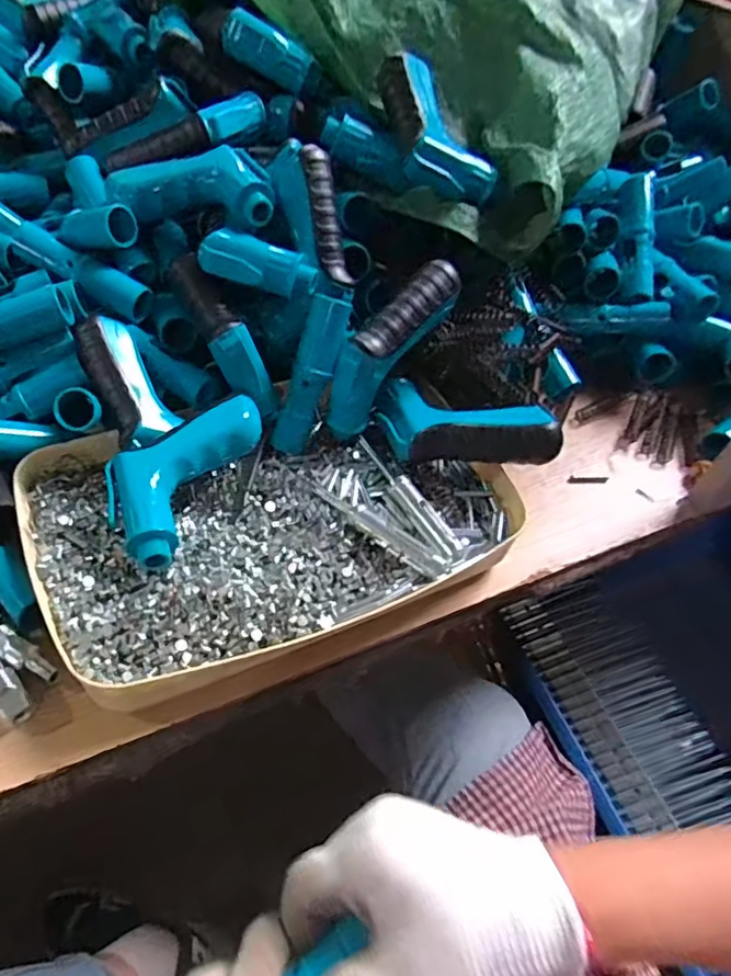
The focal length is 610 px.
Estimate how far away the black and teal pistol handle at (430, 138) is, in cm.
49.6
